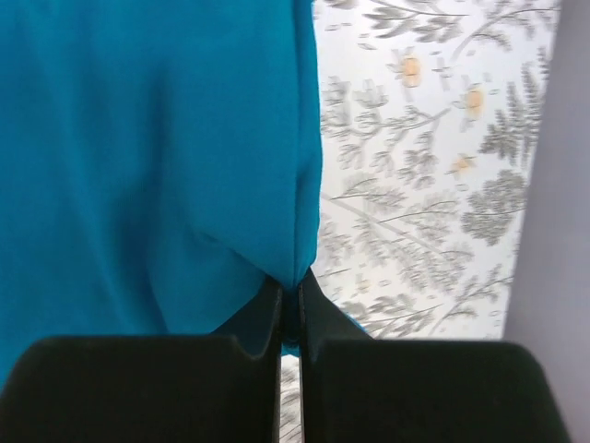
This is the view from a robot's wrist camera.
Compute the depth of the spot at [234, 47] in camera coordinates.
A) 0.147 metres B) 0.083 metres
Answer:
A)
closer one? the spot at [114, 293] / the spot at [407, 180]
A) the spot at [407, 180] B) the spot at [114, 293]
Answer:
B)
Which is further off, the spot at [569, 51] or the spot at [382, 118]?
A) the spot at [569, 51] B) the spot at [382, 118]
Answer:
A)
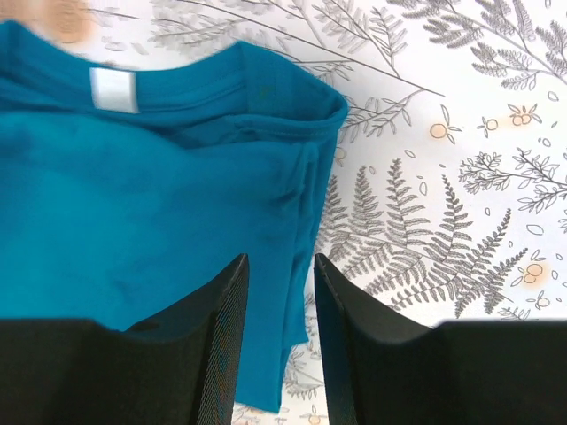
Compute the depth of the spot at [29, 255] in camera coordinates.
A) 0.222 metres B) 0.109 metres
Answer:
A)
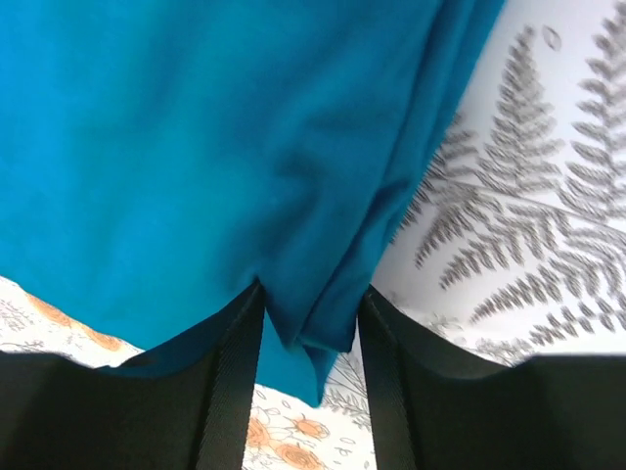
Compute the depth of the spot at [365, 440] in camera coordinates.
A) 0.132 metres B) 0.506 metres C) 0.323 metres D) 0.207 metres
Answer:
D)
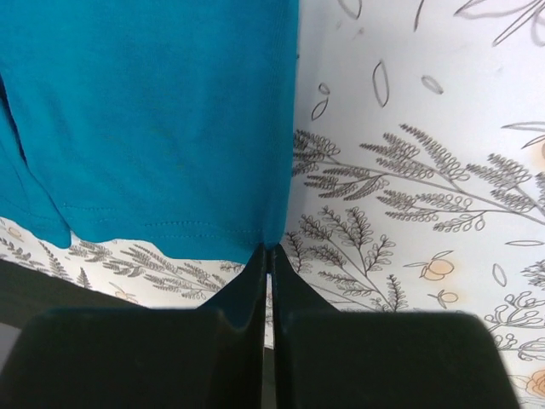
Compute the depth of the spot at [54, 179] in camera coordinates.
A) 0.150 metres B) 0.096 metres
Answer:
A)
